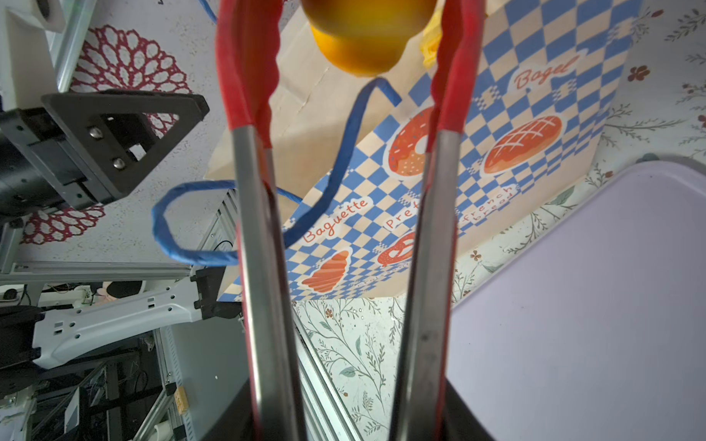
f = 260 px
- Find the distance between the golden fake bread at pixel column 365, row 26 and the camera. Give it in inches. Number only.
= 3.3
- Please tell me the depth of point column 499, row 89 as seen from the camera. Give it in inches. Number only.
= 5.0
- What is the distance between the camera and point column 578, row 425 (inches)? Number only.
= 10.8
